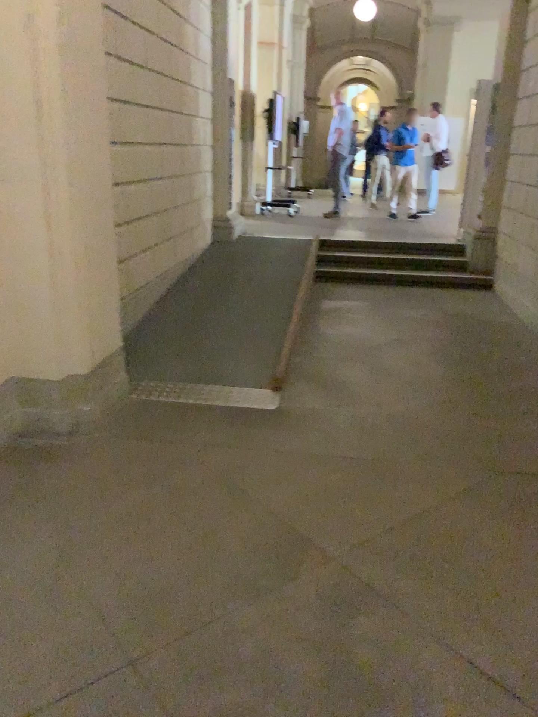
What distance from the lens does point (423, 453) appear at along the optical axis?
3.10 metres

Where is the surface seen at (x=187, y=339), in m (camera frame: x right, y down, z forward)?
(-0.60, -0.09, 4.51)

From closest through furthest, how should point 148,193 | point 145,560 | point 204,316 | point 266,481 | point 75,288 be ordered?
1. point 145,560
2. point 266,481
3. point 75,288
4. point 148,193
5. point 204,316

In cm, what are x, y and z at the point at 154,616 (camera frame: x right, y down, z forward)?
(-38, 88, 198)

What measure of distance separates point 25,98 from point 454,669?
2792 mm

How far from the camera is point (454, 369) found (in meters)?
4.27

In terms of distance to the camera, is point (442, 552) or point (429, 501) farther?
point (429, 501)

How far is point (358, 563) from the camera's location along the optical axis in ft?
7.43

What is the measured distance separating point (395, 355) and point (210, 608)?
2.87m

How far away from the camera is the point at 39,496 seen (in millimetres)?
2629

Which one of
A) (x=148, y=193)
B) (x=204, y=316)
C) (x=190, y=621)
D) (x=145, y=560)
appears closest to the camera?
(x=190, y=621)

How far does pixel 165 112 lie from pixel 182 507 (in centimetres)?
358

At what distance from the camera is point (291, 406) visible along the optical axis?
11.9 ft

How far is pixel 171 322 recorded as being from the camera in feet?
15.7

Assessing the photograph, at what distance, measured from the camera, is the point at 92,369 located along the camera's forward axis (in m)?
3.30

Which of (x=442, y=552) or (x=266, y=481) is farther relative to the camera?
(x=266, y=481)

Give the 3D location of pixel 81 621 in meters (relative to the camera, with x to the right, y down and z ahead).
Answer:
(-0.61, 0.89, 1.95)

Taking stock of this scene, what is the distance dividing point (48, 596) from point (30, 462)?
974 mm

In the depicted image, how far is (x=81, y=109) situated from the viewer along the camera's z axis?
9.50 ft

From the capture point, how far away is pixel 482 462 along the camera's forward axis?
3.03 meters

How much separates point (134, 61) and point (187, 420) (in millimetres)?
2649

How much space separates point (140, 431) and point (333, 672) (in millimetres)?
1779

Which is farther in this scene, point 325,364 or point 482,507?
point 325,364
